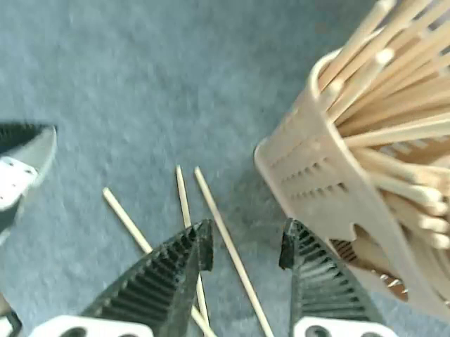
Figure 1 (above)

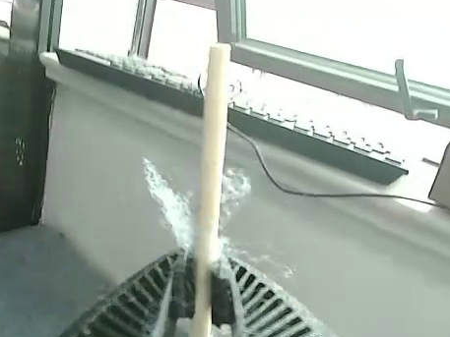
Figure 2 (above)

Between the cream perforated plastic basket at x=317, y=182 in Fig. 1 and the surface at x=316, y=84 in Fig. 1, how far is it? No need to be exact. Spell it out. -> seven centimetres
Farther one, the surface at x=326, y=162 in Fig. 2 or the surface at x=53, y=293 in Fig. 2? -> the surface at x=53, y=293 in Fig. 2
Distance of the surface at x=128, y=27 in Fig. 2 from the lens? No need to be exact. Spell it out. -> sixty-nine centimetres
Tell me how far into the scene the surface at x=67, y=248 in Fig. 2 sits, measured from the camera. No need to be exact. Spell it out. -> seventy centimetres
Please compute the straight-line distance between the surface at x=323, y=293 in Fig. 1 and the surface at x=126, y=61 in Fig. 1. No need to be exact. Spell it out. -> twenty-nine centimetres
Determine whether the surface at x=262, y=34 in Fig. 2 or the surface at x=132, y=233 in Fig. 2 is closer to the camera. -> the surface at x=132, y=233 in Fig. 2
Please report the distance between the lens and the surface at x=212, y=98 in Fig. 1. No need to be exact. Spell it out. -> thirty-one centimetres
